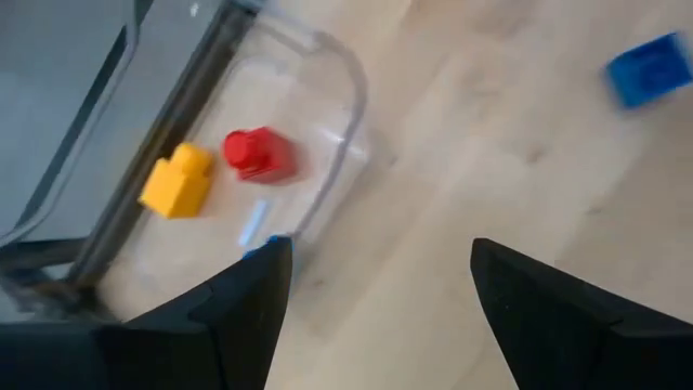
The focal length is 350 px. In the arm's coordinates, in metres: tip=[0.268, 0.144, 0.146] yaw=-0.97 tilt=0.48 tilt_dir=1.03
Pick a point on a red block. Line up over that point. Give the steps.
Red block: pixel (258, 151)
Going straight down, the gripper lands at: (408, 241)
Gap right in the image ~ -0.094 m
Gap up in the image ~ 0.061 m
Image right, in the arm's axes = (cos(yaw), sin(yaw)) = (cos(-0.97), sin(-0.97)) = (0.565, -0.825)
Image up, in the arm's axes = (-sin(yaw), cos(yaw)) = (0.825, 0.565)
Move = gap right * image right + gap up * image up = -0.094 * (0.565, -0.825) + 0.061 * (0.825, 0.565) = (-0.003, 0.112) m
Target = tip + move = (0.268, 0.144) + (-0.003, 0.112) = (0.265, 0.256) m
Length of the move = sqrt((-0.003)**2 + 0.112**2) = 0.112 m
Lined up before the move (within 0.02 m)? 0.112 >= 0.02, so no
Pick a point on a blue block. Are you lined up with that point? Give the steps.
Blue block: pixel (648, 70)
Going straight down, the gripper lands at: (408, 241)
Gap right in the image ~ 0.146 m
Gap up in the image ~ 0.103 m
Image right, in the arm's axes = (cos(yaw), sin(yaw)) = (cos(-0.97), sin(-0.97)) = (0.565, -0.825)
Image up, in the arm's axes = (-sin(yaw), cos(yaw)) = (0.825, 0.565)
Move = gap right * image right + gap up * image up = 0.146 * (0.565, -0.825) + 0.103 * (0.825, 0.565) = (0.167, -0.062) m
Target = tip + move = (0.268, 0.144) + (0.167, -0.062) = (0.435, 0.082) m
Length of the move = sqrt(0.167**2 + (-0.062)**2) = 0.178 m
Lined up (within 0.02 m)? 0.178 >= 0.02, so no
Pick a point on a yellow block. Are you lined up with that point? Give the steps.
Yellow block: pixel (177, 187)
Going straight down, the gripper lands at: (408, 241)
Gap right in the image ~ -0.174 m
Gap up in the image ~ 0.040 m
Image right, in the arm's axes = (cos(yaw), sin(yaw)) = (cos(-0.97), sin(-0.97)) = (0.565, -0.825)
Image up, in the arm's axes = (-sin(yaw), cos(yaw)) = (0.825, 0.565)
Move = gap right * image right + gap up * image up = -0.174 * (0.565, -0.825) + 0.040 * (0.825, 0.565) = (-0.065, 0.166) m
Target = tip + move = (0.268, 0.144) + (-0.065, 0.166) = (0.203, 0.310) m
Length of the move = sqrt((-0.065)**2 + 0.166**2) = 0.178 m
Lined up (within 0.02 m)? 0.178 >= 0.02, so no
